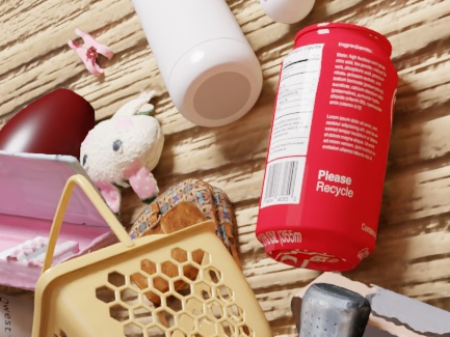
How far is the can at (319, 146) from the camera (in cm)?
59.7
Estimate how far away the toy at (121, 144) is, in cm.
77.9
